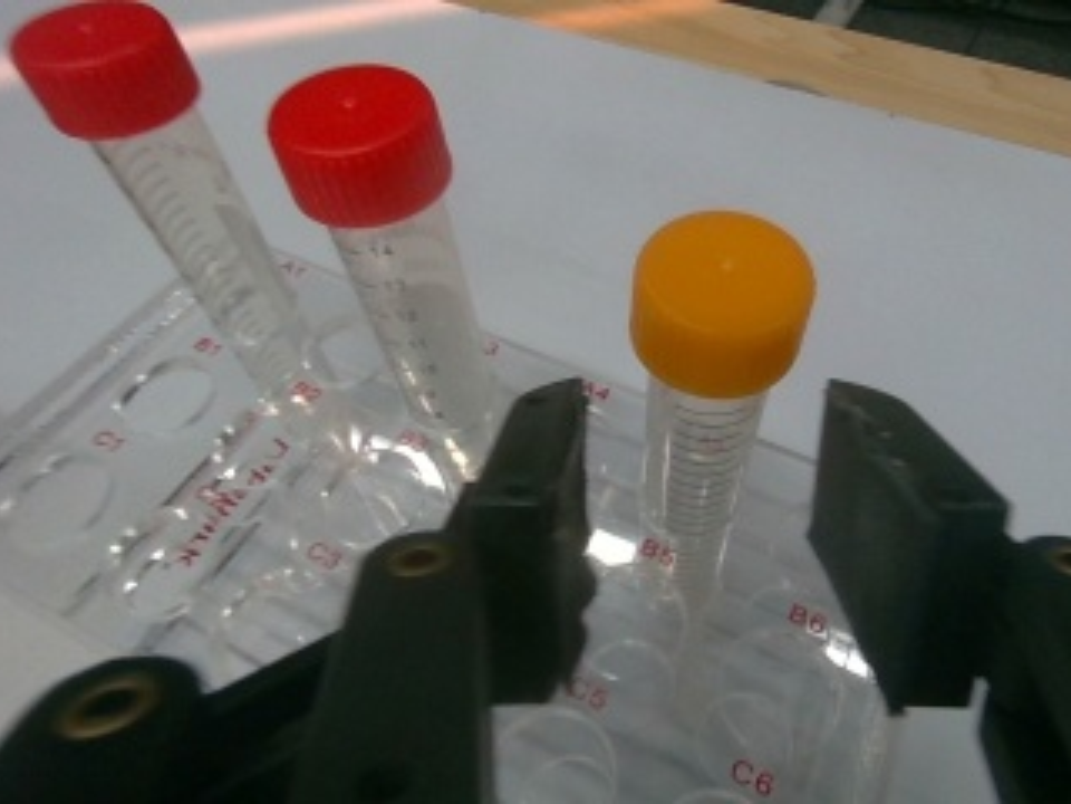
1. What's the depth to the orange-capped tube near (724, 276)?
8.1 cm
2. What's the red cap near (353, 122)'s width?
2.0 cm
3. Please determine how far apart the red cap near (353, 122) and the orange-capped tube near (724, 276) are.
4.9 cm
